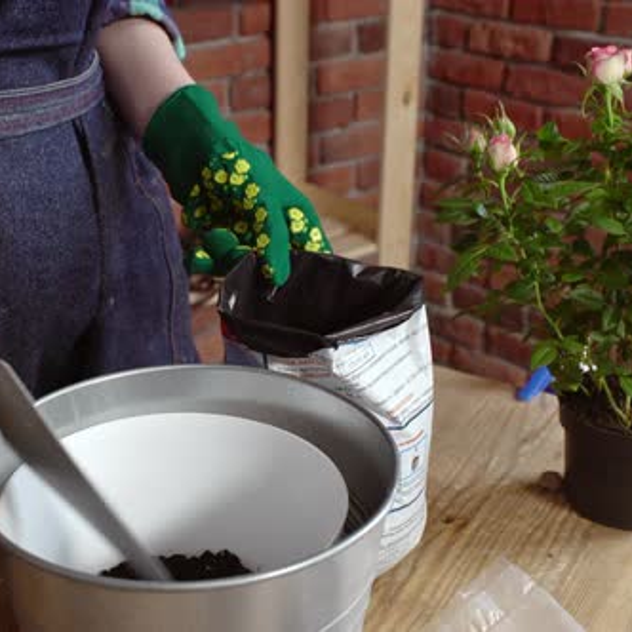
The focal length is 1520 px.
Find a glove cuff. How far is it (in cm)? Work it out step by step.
Pixel: (185, 136)
Endpoints: (172, 195), (200, 86)
Apparent size = sqrt((200 - 172)^2 + (195 - 86)^2) = 113 px
Physical size: about 9.2 cm
Depth = focal length * physical size / apparent size = 1520 * 9.2 / 113 = 123.8 cm
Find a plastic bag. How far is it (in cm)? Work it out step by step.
Pixel: (349, 358)
Endpoints: (254, 259), (425, 522)
Apparent size = sqrt((425 - 254)^2 + (522 - 259)^2) = 314 px
Physical size: about 22.1 cm
Depth = focal length * physical size / apparent size = 1520 * 22.1 / 314 = 107.0 cm
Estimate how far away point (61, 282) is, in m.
1.244
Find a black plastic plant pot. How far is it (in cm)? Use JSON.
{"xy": [627, 473], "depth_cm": 111.2}
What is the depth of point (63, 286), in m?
1.247
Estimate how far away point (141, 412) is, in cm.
103.3
